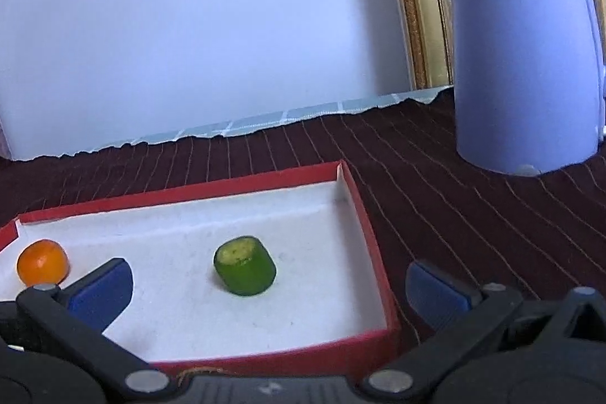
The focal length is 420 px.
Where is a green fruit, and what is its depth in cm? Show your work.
Pixel: (244, 265)
Endpoints: (229, 240), (260, 292)
Apparent size = sqrt((260 - 229)**2 + (292 - 240)**2) = 61 px
True size ~ 3.6 cm
Distance = focal length * true size / apparent size = 420 * 3.6 / 61 = 24.8 cm
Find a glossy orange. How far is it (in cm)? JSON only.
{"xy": [43, 260], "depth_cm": 28.0}
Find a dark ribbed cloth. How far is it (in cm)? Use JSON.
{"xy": [591, 223], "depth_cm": 21.2}
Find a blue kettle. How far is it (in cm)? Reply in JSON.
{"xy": [533, 77], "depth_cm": 28.0}
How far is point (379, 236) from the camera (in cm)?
27.3
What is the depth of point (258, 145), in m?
0.52
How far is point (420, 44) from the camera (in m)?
0.70
